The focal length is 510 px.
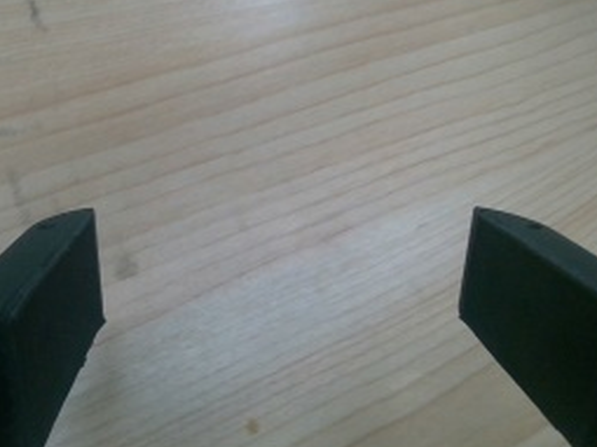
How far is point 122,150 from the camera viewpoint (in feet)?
0.49

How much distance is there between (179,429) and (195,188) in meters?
0.07

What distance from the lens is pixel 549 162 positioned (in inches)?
7.52

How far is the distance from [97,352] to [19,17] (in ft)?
0.40

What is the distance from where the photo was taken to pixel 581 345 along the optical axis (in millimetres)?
76

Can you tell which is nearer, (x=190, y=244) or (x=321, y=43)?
(x=190, y=244)

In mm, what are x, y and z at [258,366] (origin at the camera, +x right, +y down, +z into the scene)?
(-11, 37, 133)

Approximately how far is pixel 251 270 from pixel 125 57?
3.43 inches

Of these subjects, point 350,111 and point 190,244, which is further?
point 350,111

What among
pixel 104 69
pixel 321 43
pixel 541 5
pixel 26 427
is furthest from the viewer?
pixel 541 5

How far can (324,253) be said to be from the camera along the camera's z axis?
0.15 meters

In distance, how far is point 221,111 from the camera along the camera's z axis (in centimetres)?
16.7

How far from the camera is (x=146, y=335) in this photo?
0.13 meters

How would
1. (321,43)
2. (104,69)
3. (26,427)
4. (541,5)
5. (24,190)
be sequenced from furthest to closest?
(541,5) → (321,43) → (104,69) → (24,190) → (26,427)

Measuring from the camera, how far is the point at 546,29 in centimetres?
22.6

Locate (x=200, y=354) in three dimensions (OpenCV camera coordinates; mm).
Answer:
(-26, 34, 130)

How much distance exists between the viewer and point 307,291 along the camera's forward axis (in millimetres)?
146

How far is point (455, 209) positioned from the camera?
6.77 inches

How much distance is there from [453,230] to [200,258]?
0.08 meters

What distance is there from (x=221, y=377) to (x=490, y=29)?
178 mm

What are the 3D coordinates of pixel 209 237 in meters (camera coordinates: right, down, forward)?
(-0.026, 0.004, 0.146)

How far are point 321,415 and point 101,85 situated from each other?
0.398 ft
